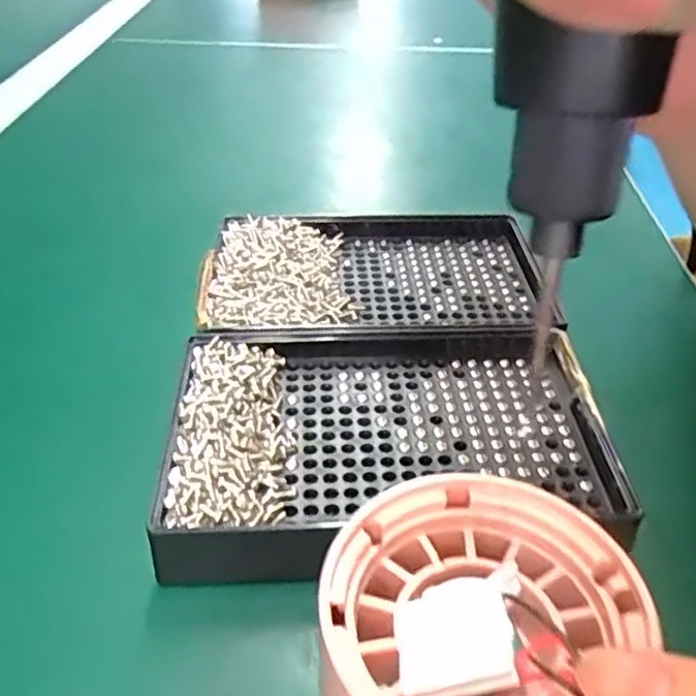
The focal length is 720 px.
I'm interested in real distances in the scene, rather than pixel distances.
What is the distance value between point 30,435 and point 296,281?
0.838ft

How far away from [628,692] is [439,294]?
0.196 meters

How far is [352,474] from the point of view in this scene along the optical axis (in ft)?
0.717

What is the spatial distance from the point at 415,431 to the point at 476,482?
74 mm

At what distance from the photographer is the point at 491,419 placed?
0.239m

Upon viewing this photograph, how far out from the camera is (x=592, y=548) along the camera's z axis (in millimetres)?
148

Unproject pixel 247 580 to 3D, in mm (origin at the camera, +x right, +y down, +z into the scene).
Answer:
(-29, 66, 204)

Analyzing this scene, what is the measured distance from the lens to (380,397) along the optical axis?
24.6 cm

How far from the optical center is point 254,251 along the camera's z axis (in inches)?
11.69

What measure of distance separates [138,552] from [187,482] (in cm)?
32.4

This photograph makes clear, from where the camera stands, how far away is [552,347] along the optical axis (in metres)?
0.262

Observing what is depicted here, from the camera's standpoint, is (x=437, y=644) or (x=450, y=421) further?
(x=450, y=421)

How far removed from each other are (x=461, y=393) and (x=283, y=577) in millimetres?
88

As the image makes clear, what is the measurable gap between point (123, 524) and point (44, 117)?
28.8 cm

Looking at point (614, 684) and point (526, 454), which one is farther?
point (526, 454)

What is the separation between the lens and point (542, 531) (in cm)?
15.4

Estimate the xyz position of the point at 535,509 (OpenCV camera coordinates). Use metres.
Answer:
(0.041, 0.035, 0.155)

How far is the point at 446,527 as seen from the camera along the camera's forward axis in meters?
0.160

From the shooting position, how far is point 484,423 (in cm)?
23.6

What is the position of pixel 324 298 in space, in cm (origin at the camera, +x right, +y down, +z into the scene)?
(-0.9, -1.9, 28.5)

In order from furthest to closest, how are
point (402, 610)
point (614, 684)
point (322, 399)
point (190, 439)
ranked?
point (322, 399) > point (190, 439) > point (402, 610) > point (614, 684)

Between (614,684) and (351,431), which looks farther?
(351,431)

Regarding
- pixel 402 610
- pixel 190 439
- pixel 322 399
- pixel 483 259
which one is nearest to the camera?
pixel 402 610
